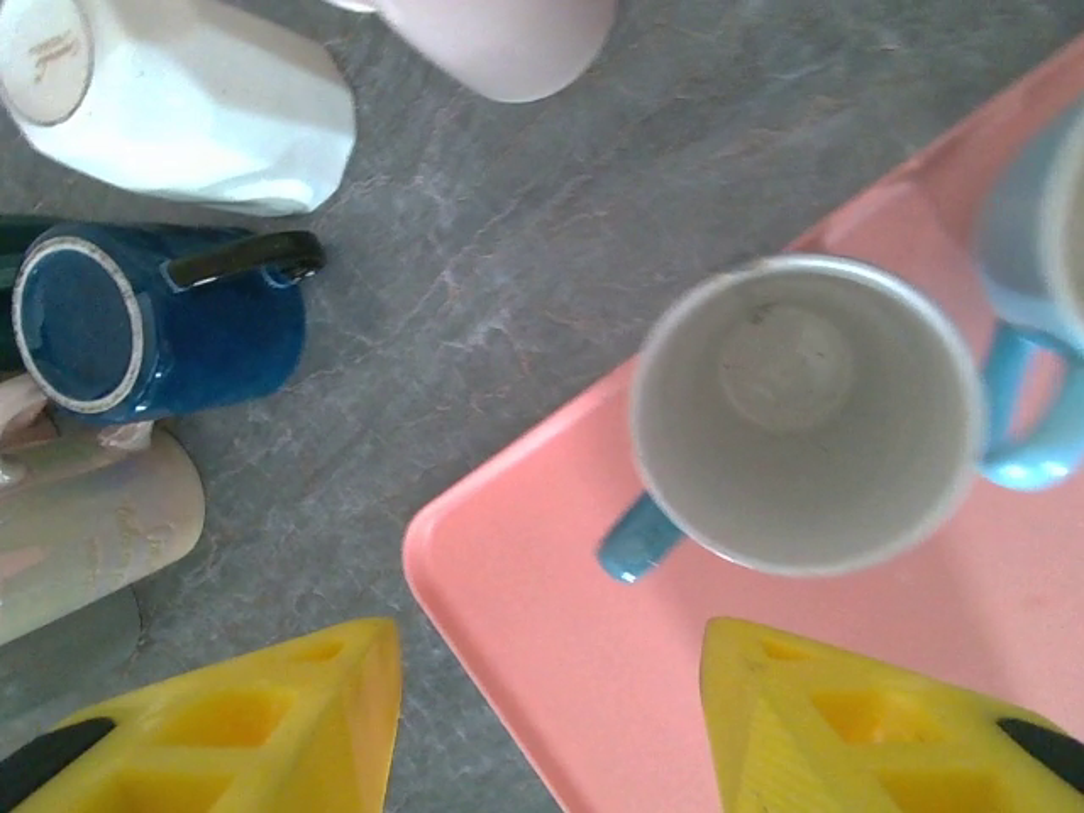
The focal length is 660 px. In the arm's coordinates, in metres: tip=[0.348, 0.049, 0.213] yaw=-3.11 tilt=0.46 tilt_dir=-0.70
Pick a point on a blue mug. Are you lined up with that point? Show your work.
Blue mug: pixel (807, 415)
Where the gripper would land: (668, 480)
Error right in the image ≈ 0.037 m
Error up in the image ≈ 0.003 m
Image right, in the arm's axes = (cos(yaw), sin(yaw)) = (cos(-3.11), sin(-3.11)) = (-1.000, -0.032)
Image up, in the arm's axes = (-sin(yaw), cos(yaw)) = (0.032, -1.000)
Move = error right × image right + error up × image up = 0.037 × (-1.000, -0.032) + 0.003 × (0.032, -1.000) = (-0.037, -0.004) m
Target = tip + move = (0.348, 0.049) + (-0.037, -0.004) = (0.311, 0.045) m
Distance to move = √((-0.037)² + (-0.004)²) = 0.037 m
Lined up (within 0.02 m)? 0.037 ≥ 0.02, so no
